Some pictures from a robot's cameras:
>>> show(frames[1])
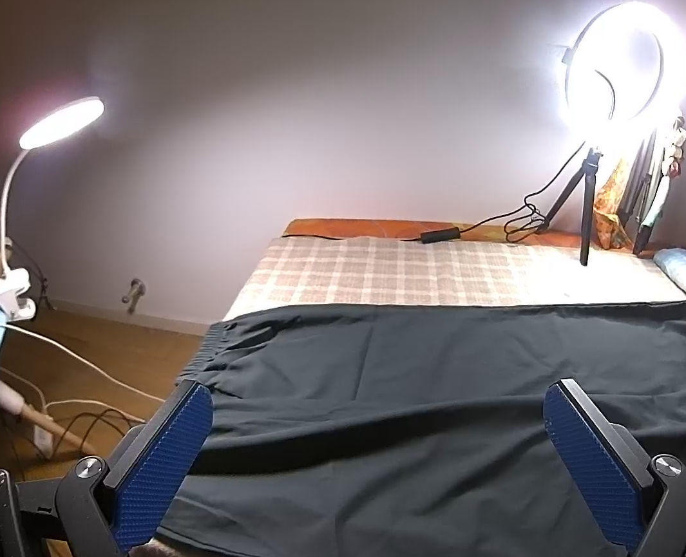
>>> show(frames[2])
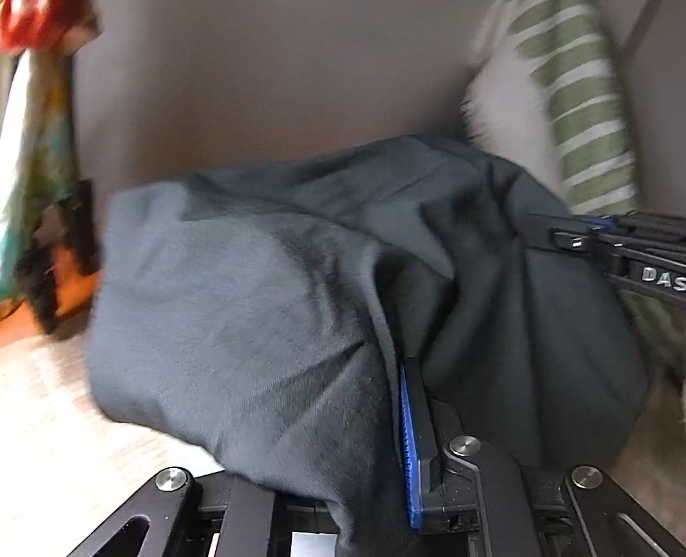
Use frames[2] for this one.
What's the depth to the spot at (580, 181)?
43.2 cm
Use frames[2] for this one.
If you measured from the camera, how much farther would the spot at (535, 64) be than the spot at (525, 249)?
18.7 cm
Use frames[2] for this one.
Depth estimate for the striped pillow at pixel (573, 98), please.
39.5 cm
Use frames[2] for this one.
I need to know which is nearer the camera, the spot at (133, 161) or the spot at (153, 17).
the spot at (153, 17)
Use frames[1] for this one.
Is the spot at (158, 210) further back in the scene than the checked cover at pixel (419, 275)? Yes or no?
yes
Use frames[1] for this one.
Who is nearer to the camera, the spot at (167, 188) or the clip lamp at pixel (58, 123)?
the clip lamp at pixel (58, 123)
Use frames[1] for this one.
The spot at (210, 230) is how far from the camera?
79.9 cm
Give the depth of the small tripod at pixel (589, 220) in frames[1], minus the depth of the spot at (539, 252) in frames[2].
36.2 cm
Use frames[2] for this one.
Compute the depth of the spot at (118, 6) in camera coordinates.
14.6 cm
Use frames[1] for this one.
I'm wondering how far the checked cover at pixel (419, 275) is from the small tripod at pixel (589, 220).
31.7 cm
